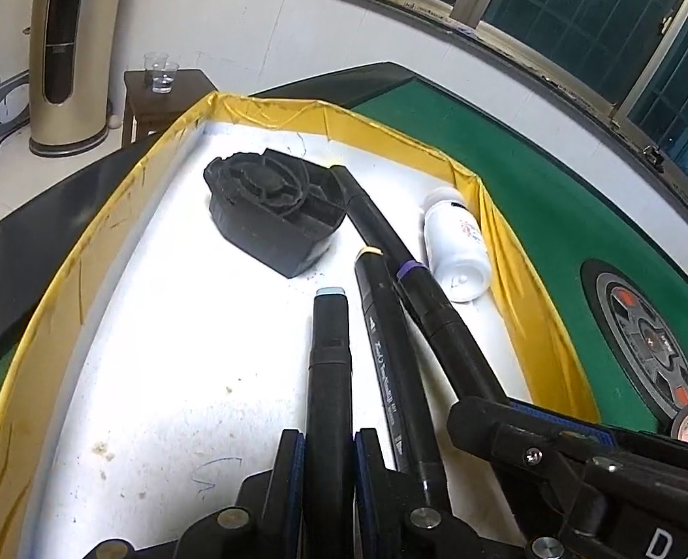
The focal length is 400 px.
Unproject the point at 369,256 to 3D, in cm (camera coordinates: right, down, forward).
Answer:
(1.2, -1.1, 19.3)

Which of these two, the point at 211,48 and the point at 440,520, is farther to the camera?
the point at 211,48

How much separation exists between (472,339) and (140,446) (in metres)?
0.121

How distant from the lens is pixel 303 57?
127.3cm

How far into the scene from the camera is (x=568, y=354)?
0.504ft

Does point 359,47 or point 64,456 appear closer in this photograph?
point 64,456

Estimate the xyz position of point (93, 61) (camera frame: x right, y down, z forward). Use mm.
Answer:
(-913, -866, 1135)

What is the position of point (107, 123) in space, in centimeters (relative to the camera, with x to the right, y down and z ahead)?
(-101.0, -72.0, 144.9)

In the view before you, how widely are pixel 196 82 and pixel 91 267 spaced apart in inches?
44.83

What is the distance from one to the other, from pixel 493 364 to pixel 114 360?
0.165 meters

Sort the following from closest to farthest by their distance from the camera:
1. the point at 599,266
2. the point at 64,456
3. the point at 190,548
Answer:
the point at 190,548, the point at 64,456, the point at 599,266

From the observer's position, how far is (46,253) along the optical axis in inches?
5.44

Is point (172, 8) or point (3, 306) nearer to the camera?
point (3, 306)

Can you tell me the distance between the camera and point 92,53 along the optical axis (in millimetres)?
1111

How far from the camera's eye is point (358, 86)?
47.3 cm

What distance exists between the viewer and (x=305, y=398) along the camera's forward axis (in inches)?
5.38

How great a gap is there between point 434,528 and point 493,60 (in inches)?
53.75

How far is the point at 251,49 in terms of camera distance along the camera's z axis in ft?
4.253

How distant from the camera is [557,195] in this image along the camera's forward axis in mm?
493

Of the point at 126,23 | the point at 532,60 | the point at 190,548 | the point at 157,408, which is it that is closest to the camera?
the point at 190,548

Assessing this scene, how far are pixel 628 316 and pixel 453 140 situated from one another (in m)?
0.279

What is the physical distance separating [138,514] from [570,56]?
159.1 centimetres

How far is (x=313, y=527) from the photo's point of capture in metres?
0.086
